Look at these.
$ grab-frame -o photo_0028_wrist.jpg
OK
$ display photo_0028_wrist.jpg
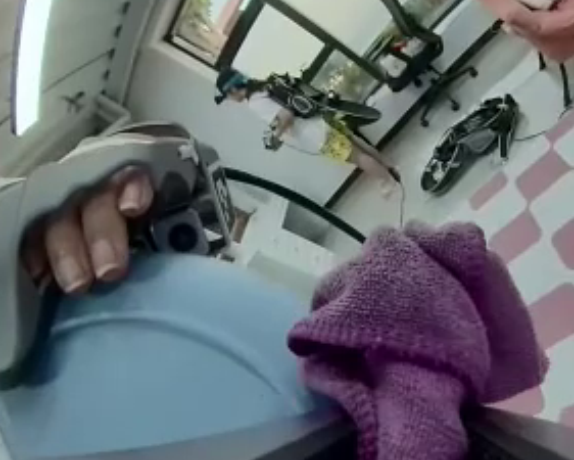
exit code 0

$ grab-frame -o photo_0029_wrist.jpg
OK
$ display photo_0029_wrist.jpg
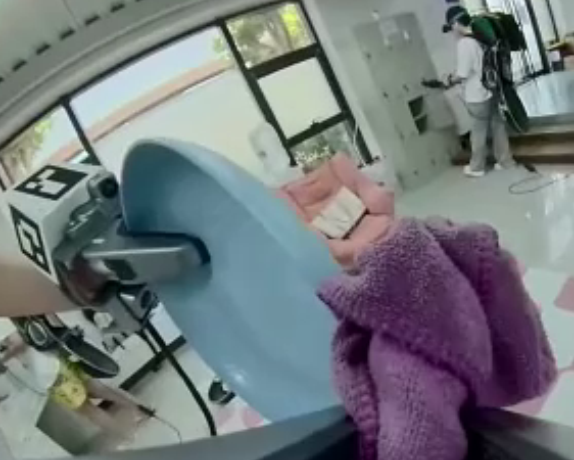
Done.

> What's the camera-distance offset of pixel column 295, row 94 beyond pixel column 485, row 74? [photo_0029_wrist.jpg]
1.47 m
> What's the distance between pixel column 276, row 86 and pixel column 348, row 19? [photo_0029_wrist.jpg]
1.22 m
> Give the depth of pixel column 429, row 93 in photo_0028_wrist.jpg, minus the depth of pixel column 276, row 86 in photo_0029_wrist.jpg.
-1.14 m
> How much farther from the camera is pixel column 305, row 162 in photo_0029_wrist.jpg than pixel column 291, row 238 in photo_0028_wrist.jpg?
0.67 m
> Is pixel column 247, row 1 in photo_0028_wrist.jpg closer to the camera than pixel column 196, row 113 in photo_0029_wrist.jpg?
yep
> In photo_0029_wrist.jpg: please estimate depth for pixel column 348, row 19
3.49 m
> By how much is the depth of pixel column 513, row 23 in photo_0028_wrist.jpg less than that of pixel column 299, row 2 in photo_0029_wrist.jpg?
2.49 m
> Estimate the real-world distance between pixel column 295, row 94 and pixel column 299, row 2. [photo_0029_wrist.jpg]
1.21 m
